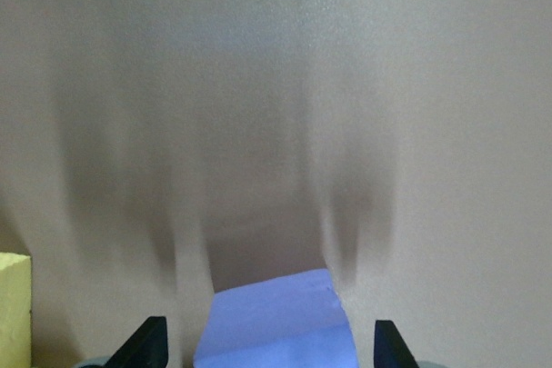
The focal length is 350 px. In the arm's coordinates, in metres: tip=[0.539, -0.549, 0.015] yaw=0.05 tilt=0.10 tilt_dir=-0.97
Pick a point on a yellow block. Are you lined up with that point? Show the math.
Yellow block: at (15, 266)
Where the gripper would land: (271, 337)
Error right in the picture ≈ -0.118 m
Error up in the picture ≈ 0.036 m
Picture right, in the arm's axes = (cos(yaw), sin(yaw)) = (cos(0.05), sin(0.05)) = (0.999, 0.050)
Picture up, in the arm's axes = (-sin(yaw), cos(yaw)) = (-0.050, 0.999)
Move = error right × picture right + error up × picture up = -0.118 × (0.999, 0.050) + 0.036 × (-0.050, 0.999) = (-0.120, 0.030) m
Goal = tip + move = (0.539, -0.549) + (-0.120, 0.030) = (0.419, -0.519) m
Distance to move = √((-0.120)² + 0.030²) = 0.124 m
Lined up (within 0.02 m)? 0.124 ≥ 0.02, so no
